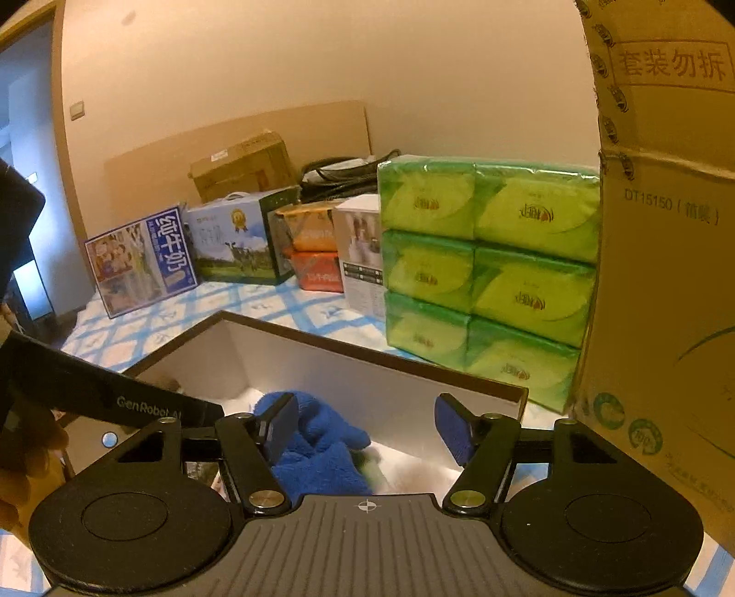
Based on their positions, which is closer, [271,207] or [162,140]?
[271,207]

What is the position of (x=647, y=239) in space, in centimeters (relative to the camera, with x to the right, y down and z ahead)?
(20.0, -5.6, 18.1)

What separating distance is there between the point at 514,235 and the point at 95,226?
179.3 cm

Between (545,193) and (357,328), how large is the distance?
0.35m

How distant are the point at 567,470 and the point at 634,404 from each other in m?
0.25

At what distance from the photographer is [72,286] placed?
1733mm

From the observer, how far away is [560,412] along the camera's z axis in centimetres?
31.8

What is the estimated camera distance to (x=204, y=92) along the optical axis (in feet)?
4.06

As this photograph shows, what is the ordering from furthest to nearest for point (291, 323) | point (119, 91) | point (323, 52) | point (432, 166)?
point (323, 52) > point (119, 91) > point (291, 323) > point (432, 166)

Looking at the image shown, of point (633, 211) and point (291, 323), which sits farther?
point (291, 323)

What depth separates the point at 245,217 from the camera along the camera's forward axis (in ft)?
2.29

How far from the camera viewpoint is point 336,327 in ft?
1.80

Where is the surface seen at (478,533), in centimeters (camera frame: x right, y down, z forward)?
(2.0, 4.0, 5.1)

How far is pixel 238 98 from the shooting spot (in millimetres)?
1315

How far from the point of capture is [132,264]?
28.30 inches

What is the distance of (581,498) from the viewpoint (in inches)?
2.14

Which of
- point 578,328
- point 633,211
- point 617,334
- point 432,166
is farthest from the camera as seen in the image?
point 432,166

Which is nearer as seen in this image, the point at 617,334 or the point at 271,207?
the point at 617,334

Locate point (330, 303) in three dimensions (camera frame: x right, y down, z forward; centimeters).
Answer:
(-6.9, -2.3, 62.8)

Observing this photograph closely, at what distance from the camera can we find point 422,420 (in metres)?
0.27

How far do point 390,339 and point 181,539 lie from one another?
442mm

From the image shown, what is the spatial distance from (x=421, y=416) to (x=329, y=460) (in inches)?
3.67
